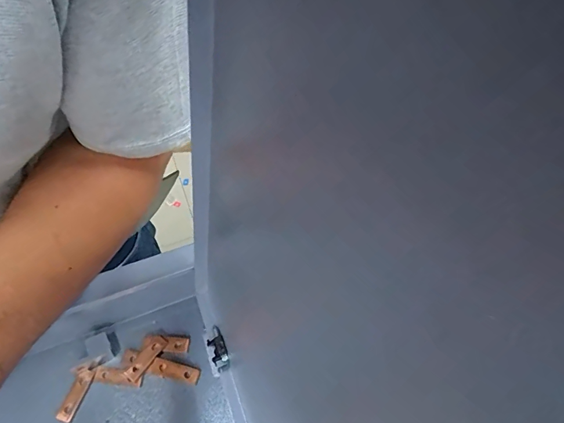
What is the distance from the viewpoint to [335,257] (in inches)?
21.32

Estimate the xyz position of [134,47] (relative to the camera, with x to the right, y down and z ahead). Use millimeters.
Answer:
(-78, -87, 207)

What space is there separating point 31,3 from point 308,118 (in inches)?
11.92

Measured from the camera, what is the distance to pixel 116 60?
8.18 inches

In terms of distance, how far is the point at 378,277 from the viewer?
20.29 inches

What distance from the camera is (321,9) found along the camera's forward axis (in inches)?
12.30

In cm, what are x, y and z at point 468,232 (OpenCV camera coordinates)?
(17.9, 2.0, 37.4)

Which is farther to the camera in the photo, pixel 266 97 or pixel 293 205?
pixel 293 205

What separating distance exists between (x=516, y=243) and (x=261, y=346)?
0.424 meters

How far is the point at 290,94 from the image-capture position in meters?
0.428

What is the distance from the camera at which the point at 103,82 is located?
0.713 ft

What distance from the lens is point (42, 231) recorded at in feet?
0.831

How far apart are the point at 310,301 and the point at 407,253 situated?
19.1cm

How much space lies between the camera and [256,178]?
0.552 metres

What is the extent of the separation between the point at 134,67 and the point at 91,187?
0.325 feet

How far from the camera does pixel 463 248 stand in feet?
1.303

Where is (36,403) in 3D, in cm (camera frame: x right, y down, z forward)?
(-29.5, 23.0, 46.9)

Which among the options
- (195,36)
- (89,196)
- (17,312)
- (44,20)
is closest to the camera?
(44,20)

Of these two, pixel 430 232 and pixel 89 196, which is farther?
pixel 430 232

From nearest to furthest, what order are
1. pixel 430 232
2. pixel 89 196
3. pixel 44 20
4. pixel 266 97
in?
pixel 44 20 < pixel 89 196 < pixel 430 232 < pixel 266 97

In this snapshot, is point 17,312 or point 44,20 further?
point 17,312

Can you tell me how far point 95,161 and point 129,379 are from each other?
333 mm

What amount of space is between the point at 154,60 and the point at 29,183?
131 millimetres
